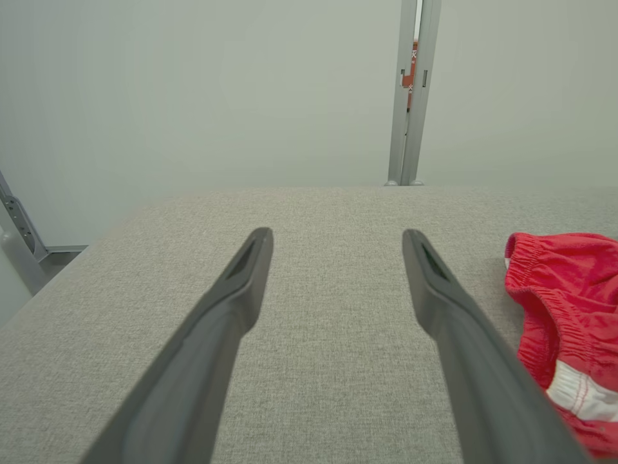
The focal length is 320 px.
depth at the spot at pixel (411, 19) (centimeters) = 60.3
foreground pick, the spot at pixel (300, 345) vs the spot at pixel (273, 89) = spot at pixel (300, 345)
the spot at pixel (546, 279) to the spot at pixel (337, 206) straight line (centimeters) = 24.0
